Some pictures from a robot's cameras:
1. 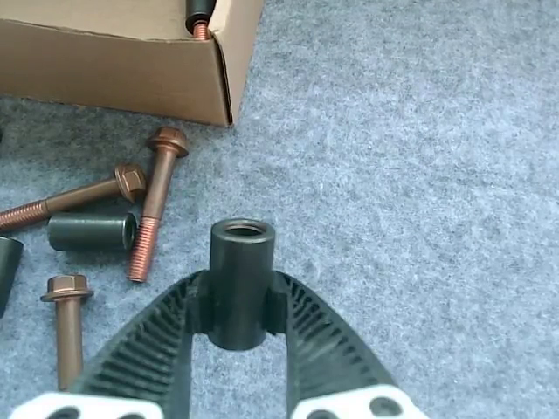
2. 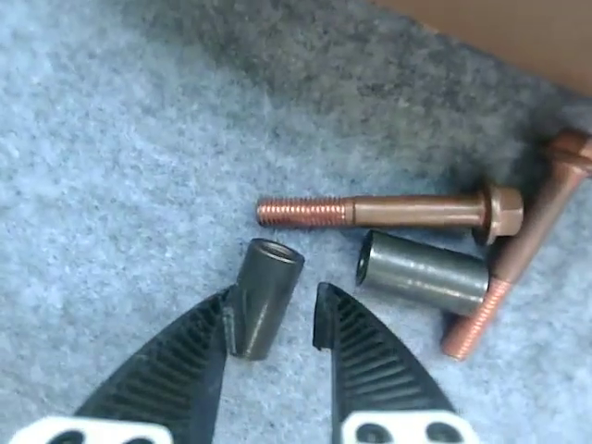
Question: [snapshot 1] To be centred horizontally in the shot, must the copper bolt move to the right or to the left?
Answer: Right

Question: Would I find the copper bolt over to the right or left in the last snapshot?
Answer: Right

